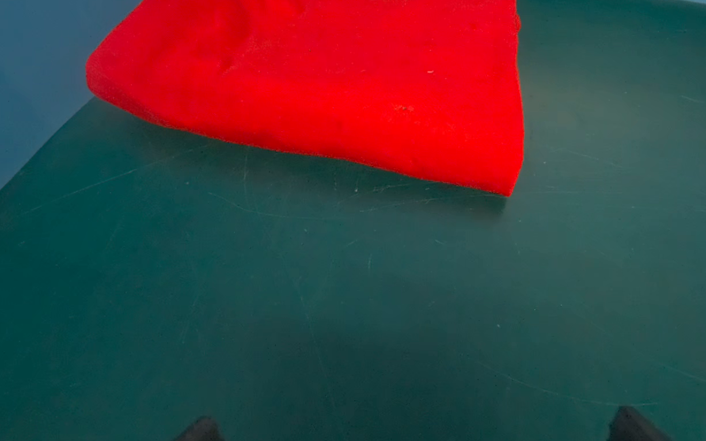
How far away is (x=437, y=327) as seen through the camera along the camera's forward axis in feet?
0.553

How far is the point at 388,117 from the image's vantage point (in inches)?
7.32

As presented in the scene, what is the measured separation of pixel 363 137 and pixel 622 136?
0.161m

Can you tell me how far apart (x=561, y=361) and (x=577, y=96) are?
0.162 metres

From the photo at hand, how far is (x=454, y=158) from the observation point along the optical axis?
17.9 cm

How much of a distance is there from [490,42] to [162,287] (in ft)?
0.666

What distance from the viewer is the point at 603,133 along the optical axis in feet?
0.700

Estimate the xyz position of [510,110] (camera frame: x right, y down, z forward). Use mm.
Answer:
(80, -52, 181)

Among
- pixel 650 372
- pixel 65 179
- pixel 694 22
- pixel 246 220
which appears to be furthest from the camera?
pixel 694 22

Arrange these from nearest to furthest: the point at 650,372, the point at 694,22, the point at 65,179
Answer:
the point at 650,372 → the point at 65,179 → the point at 694,22

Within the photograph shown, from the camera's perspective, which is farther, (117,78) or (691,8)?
(691,8)

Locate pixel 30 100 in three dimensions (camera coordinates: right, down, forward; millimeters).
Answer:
(-194, -71, 268)

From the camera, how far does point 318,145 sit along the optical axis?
7.86 inches

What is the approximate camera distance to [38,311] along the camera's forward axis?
191 millimetres

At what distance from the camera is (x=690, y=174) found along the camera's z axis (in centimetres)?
19.4

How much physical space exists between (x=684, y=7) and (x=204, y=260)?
0.398 meters

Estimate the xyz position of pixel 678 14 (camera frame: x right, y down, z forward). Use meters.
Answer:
(0.267, -0.158, 0.267)

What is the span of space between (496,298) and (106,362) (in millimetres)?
162

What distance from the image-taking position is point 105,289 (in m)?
0.193

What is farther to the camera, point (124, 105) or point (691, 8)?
point (691, 8)

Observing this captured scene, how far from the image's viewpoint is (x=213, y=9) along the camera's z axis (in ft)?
0.753

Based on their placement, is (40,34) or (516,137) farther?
(40,34)

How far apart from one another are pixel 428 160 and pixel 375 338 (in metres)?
0.079
